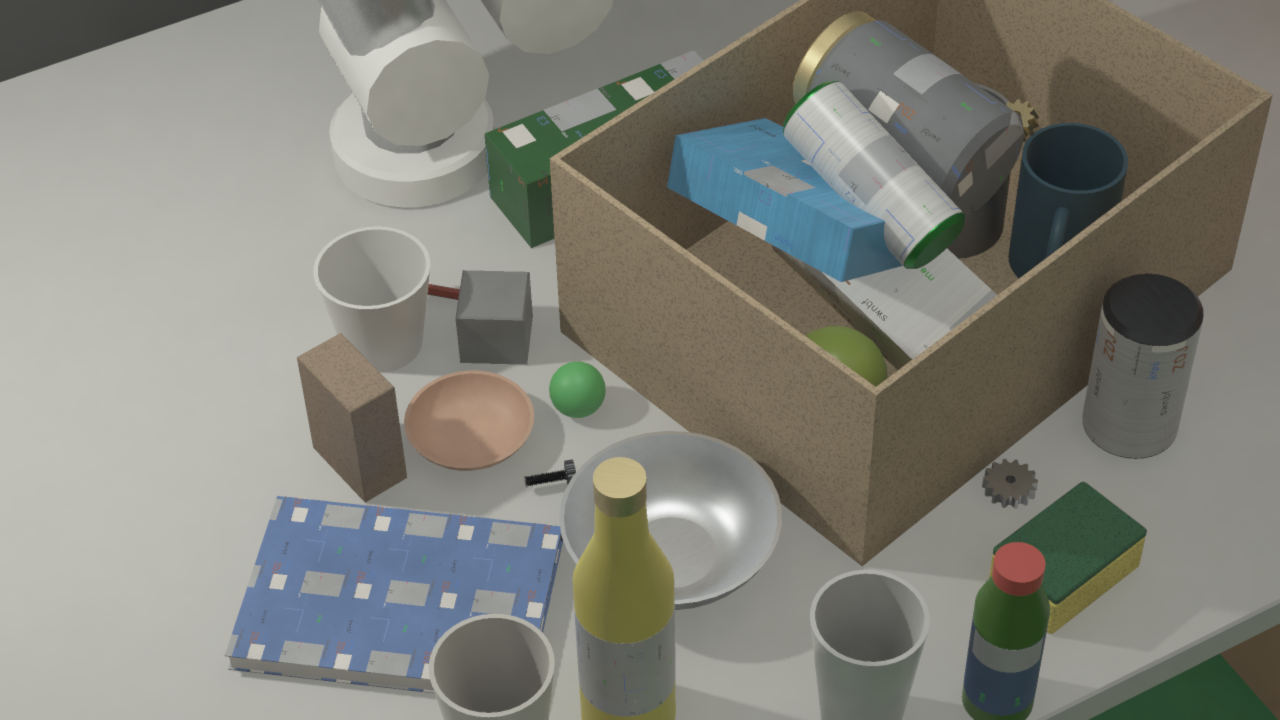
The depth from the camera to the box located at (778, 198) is 5.2 feet.
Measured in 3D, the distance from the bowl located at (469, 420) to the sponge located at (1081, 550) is 1.4 feet.
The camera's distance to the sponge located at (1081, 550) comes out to 5.0 feet.
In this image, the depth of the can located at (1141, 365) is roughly 5.1 feet.
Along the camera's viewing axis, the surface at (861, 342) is 5.3 feet out.
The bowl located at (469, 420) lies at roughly 5.4 feet from the camera.
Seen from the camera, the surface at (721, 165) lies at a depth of 5.3 feet.
